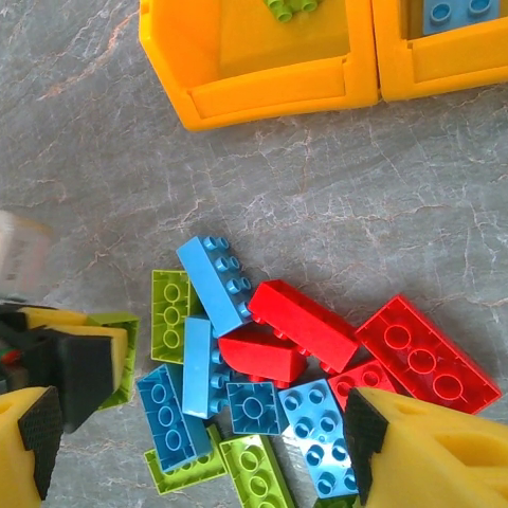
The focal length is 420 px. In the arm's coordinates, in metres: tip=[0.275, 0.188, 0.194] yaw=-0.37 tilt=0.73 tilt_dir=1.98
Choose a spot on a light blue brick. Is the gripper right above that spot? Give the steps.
Light blue brick: at (257, 413)
Where the gripper would land: (360, 319)
Offset right in the picture ≈ -0.059 m
Offset up in the picture ≈ -0.059 m
Picture right, in the arm's axes = (cos(yaw), sin(yaw)) = (cos(-0.37), sin(-0.37)) = (0.932, -0.362)
Picture up, in the arm's axes = (-sin(yaw), cos(yaw)) = (0.362, 0.932)
Move = offset right × picture right + offset up × picture up = -0.059 × (0.932, -0.362) + (-0.059) × (0.362, 0.932) = (-0.076, -0.034) m
Target = tip + move = (0.275, 0.188) + (-0.076, -0.034) = (0.199, 0.154) m
Length of the move = √((-0.076)² + (-0.034)²) = 0.083 m
Lined up (within 0.02 m)? 0.083 ≥ 0.02, so no
